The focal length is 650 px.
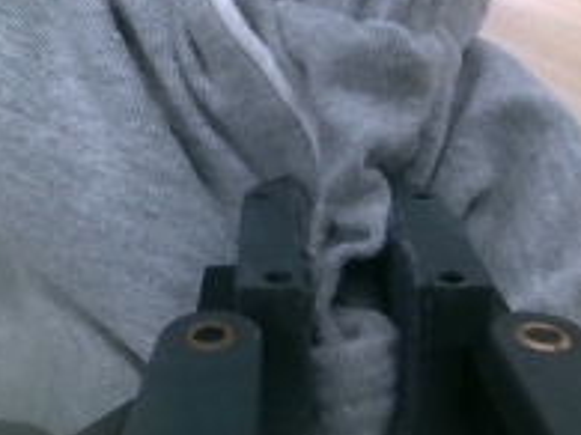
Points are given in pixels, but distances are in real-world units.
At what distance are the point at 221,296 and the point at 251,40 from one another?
3.8cm

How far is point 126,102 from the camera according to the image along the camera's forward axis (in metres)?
0.10

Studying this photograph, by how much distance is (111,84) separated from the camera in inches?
3.83

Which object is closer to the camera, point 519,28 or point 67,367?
point 67,367

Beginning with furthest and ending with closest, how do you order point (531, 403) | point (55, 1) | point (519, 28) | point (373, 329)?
point (519, 28), point (55, 1), point (373, 329), point (531, 403)

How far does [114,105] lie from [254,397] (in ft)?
0.18

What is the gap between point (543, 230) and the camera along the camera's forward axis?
9.2 cm

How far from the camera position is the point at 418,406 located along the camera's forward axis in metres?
0.08

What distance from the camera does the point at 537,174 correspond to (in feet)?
0.31

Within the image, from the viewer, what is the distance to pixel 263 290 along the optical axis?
7.3 centimetres

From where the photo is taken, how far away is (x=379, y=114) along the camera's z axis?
0.09 meters

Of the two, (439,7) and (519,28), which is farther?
(519,28)

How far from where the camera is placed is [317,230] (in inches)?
3.57

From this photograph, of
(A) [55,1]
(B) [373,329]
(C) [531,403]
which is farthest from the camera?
(A) [55,1]

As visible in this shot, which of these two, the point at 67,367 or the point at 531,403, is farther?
the point at 67,367

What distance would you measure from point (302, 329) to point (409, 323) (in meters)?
0.01

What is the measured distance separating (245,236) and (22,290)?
5.0cm

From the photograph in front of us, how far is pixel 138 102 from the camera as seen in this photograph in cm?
9.7

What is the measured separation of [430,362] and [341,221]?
0.079ft

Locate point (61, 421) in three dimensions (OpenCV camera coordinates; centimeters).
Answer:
(-3.4, 3.0, 9.5)

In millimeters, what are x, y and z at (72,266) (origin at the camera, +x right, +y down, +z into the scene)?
(-32, 7, 96)

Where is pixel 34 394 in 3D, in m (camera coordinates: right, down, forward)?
(-0.038, 0.026, 0.097)
